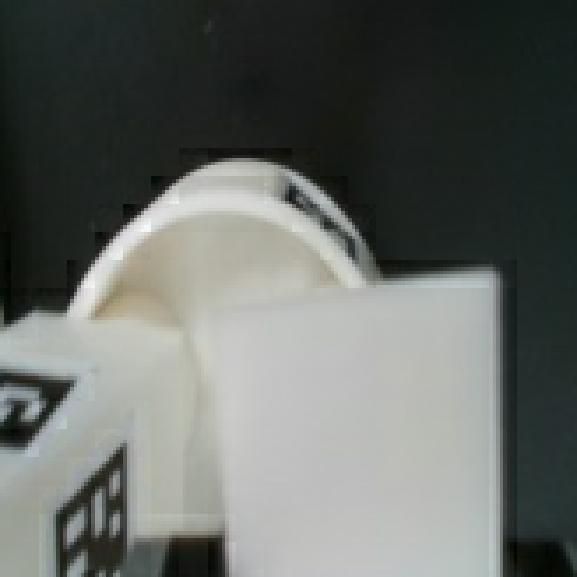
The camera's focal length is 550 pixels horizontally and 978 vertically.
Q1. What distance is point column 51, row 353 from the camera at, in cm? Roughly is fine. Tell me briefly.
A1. The depth is 11cm.

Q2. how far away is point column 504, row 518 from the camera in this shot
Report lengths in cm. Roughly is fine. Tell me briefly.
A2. I'd say 17cm.

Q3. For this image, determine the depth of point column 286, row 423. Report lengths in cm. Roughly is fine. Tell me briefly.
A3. The camera is 8cm from point column 286, row 423.

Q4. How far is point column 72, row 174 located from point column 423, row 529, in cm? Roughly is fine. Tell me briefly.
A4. They're about 13cm apart.

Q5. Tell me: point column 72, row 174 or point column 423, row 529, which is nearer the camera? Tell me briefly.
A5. Point column 423, row 529, it seems.

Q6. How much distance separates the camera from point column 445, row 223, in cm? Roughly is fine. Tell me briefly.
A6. Its depth is about 16cm.

